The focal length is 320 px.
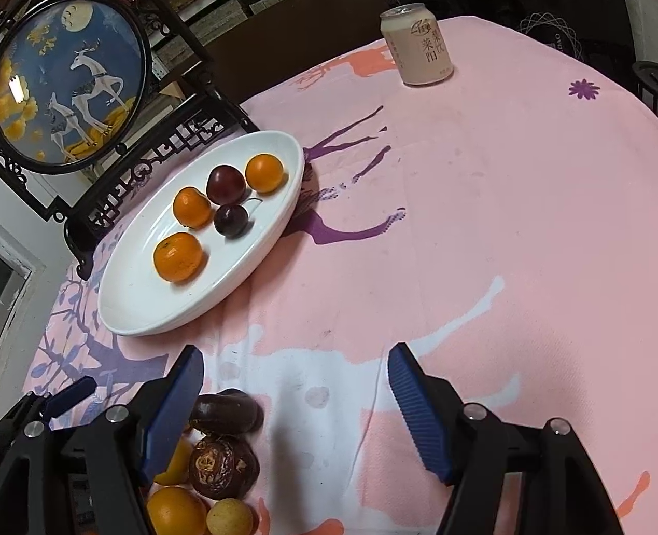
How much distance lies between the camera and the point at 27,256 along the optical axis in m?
0.892

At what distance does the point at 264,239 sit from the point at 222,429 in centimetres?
12.0

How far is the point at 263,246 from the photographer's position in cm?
20.8

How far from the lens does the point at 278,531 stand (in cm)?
11.7

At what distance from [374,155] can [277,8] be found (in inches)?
37.58

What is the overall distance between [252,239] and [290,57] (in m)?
0.979

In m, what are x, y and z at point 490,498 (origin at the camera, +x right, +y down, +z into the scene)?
(0.035, 0.047, 0.047)

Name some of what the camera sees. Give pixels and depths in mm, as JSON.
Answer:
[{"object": "plate", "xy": [137, 311], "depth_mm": 261}, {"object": "counter", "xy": [484, 219], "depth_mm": 175}]

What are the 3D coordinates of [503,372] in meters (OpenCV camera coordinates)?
(0.081, 0.047, 0.124)

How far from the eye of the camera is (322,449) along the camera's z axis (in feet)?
0.457

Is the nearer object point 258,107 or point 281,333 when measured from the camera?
point 281,333

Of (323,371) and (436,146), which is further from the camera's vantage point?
(436,146)

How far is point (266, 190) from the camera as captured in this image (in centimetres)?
27.6

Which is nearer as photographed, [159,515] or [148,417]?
[148,417]

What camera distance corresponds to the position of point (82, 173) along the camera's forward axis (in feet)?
3.849

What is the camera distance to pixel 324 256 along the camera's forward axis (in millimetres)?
216

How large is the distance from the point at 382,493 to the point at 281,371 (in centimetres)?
9.1

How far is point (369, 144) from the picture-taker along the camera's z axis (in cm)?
27.1
